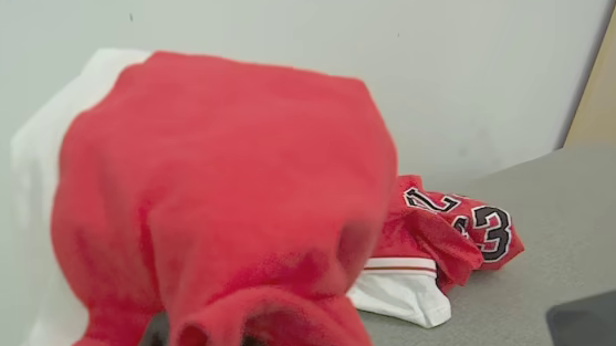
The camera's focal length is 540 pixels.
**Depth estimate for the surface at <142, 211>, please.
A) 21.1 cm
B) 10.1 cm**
B)

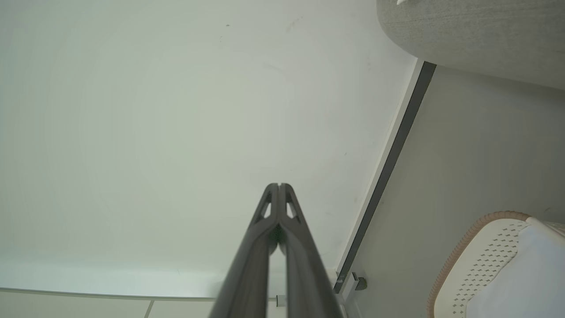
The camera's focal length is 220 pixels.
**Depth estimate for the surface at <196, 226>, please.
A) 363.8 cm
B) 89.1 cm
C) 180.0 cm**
B)

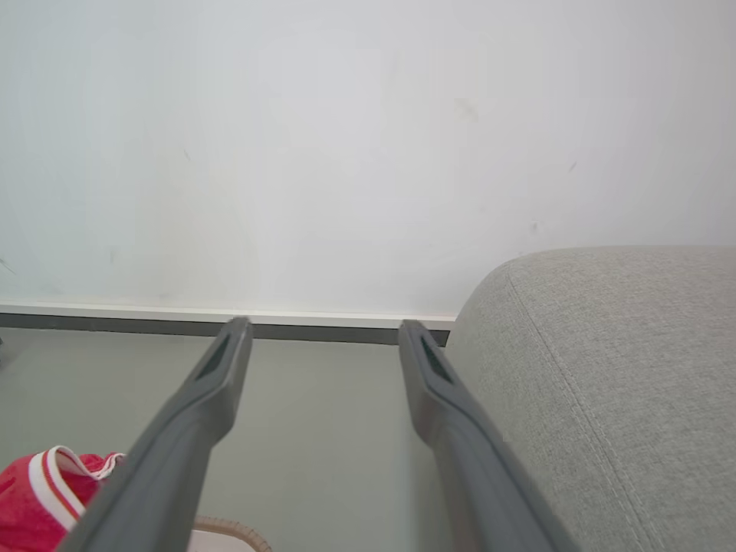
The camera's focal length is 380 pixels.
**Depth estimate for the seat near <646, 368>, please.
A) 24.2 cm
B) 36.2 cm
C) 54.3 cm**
A)

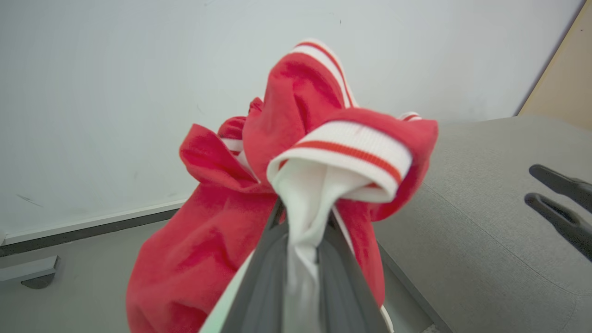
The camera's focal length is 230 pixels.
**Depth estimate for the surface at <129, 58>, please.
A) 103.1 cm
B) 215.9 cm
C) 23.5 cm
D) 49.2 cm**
D)

